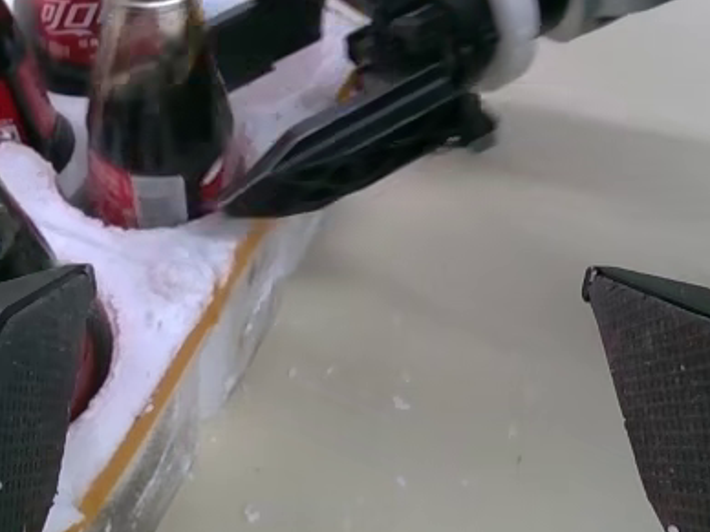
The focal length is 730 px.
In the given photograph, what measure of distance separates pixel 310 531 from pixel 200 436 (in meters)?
0.054

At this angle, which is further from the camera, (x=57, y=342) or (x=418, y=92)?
(x=418, y=92)

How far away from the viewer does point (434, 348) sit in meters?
0.316

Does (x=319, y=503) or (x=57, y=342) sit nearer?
(x=57, y=342)

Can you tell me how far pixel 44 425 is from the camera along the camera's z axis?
0.080 metres

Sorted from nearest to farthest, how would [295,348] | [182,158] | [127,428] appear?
[127,428]
[182,158]
[295,348]

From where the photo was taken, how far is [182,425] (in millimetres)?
226

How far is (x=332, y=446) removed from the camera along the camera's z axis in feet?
0.919

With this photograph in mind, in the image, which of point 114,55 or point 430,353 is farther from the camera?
point 430,353

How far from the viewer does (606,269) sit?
10.4cm

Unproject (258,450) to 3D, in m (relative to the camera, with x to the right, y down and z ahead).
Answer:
(-0.037, 0.070, 0.276)

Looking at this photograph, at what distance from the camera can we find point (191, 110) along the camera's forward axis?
215mm

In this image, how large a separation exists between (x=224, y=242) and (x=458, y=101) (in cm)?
8.1

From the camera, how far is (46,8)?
0.281m

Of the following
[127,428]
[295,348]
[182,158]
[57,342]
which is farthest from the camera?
[295,348]

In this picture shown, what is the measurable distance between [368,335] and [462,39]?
143mm

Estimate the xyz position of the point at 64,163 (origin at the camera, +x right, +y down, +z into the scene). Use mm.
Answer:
(-113, -40, 270)

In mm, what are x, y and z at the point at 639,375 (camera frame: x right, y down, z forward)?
(35, 14, 95)

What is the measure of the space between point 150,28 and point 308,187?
2.52 inches

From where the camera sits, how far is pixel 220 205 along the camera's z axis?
0.752 ft

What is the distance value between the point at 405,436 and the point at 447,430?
17 mm

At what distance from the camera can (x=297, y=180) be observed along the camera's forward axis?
8.32 inches
